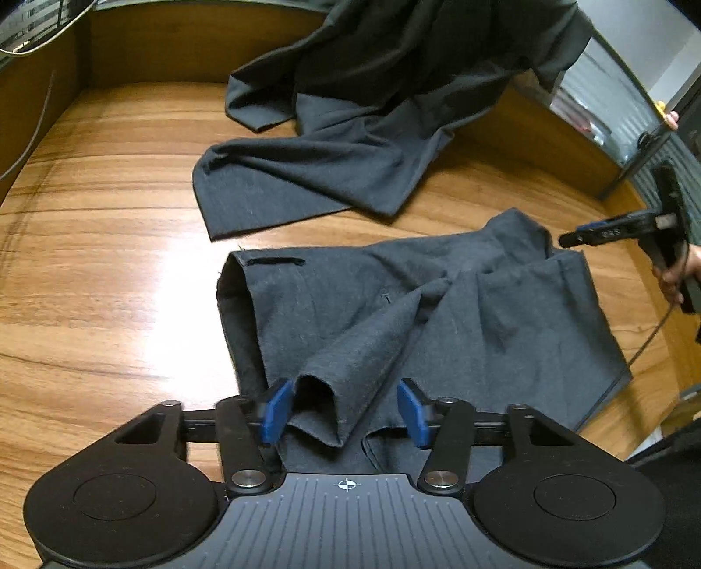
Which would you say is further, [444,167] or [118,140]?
[444,167]

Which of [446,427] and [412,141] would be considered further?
[412,141]

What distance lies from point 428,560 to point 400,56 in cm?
43.7

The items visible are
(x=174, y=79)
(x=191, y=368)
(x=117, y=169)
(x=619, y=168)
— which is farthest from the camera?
(x=619, y=168)

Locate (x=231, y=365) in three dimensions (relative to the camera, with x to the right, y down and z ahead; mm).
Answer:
(-81, 47, 208)

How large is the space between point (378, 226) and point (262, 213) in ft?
0.377

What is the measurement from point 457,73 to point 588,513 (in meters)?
0.466

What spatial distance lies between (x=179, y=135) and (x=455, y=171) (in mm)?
369

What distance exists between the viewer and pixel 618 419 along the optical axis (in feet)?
1.057

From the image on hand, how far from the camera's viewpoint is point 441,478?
0.058 meters

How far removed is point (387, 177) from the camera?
34.2 cm

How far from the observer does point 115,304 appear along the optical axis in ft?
0.637

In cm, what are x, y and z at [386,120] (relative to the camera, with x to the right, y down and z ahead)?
(4.4, -22.4, 37.1)

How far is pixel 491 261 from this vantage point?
1.058ft

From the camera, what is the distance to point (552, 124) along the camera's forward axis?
1.609 feet

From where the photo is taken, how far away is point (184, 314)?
0.695 feet

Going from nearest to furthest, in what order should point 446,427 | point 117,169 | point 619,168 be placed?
point 446,427
point 117,169
point 619,168

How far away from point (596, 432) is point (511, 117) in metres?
0.532

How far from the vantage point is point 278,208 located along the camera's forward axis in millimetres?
286

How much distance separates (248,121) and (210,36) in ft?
0.509

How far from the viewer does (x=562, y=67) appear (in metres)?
0.314

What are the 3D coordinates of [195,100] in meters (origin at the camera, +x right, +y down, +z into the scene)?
(-0.201, -0.252, 0.331)

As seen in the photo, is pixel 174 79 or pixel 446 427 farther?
pixel 174 79
